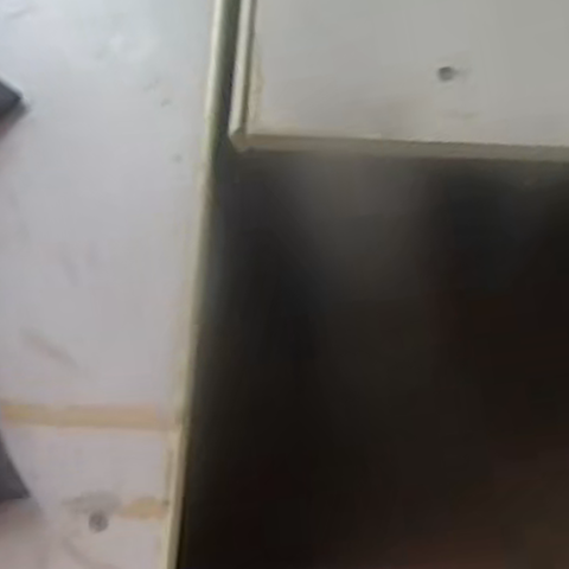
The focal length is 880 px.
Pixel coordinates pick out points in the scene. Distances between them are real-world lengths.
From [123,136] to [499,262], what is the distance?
50.1 centimetres

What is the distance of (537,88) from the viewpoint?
411 mm

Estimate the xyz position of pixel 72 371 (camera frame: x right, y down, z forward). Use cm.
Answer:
(-9.4, 4.0, 40.2)

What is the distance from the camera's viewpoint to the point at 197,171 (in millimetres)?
419

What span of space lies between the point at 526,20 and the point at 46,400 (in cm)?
28.4

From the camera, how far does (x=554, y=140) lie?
404 mm

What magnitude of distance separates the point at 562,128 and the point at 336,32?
118 millimetres

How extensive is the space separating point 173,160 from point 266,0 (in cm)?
9.4

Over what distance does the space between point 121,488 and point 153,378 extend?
50 millimetres

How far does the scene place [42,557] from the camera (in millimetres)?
377

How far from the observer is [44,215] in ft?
1.399

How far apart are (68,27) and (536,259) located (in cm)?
53.0

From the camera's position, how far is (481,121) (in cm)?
40.6

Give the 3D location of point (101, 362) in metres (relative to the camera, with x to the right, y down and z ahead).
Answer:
(-0.081, 0.035, 0.401)

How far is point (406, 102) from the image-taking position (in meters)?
0.414

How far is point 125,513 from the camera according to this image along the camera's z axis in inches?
14.81

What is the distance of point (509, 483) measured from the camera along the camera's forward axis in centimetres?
85.9

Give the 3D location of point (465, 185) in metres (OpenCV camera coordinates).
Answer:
(0.168, -0.091, 0.805)
